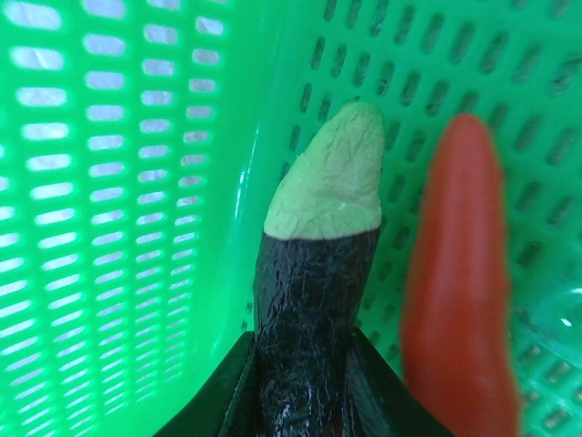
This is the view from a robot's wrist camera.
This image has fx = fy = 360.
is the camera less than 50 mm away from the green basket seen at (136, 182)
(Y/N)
N
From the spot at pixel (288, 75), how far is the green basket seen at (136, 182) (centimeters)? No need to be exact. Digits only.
5
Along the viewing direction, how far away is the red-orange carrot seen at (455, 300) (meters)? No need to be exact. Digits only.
0.08
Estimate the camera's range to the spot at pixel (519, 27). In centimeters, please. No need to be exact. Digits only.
7
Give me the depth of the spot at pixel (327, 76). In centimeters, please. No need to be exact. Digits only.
9
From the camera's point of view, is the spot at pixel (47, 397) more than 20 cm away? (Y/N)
N
